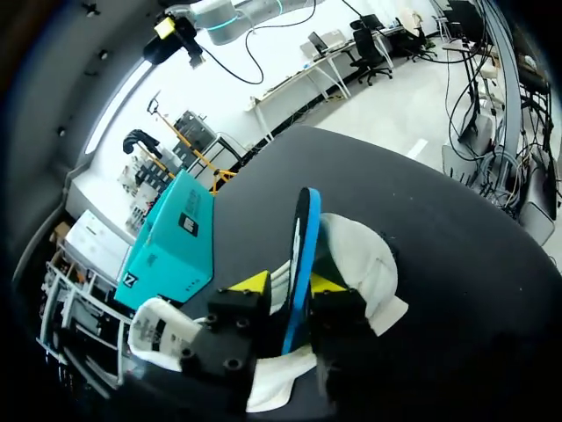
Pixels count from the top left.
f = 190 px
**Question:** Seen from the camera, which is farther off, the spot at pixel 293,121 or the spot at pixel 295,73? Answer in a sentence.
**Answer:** Out of the spot at pixel 293,121 and the spot at pixel 295,73, the one further from the camera is the spot at pixel 293,121.

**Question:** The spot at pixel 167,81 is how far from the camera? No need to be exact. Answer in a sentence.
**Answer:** The spot at pixel 167,81 lies at roughly 6 feet from the camera.

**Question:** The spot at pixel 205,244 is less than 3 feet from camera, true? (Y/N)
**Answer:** Y

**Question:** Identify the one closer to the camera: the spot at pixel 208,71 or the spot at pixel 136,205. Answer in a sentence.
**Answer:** Between the spot at pixel 208,71 and the spot at pixel 136,205, the one that comes first in depth is the spot at pixel 208,71.

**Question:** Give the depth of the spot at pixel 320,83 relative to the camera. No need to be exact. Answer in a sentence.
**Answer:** The spot at pixel 320,83 sits 9 feet from the camera.

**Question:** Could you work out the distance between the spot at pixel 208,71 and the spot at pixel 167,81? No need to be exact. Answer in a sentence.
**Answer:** The straight-line distance between the spot at pixel 208,71 and the spot at pixel 167,81 is 2 feet.

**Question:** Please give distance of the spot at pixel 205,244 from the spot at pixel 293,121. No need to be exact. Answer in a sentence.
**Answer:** In the real scene, the spot at pixel 205,244 and the spot at pixel 293,121 are separated by 10 feet, point to point.

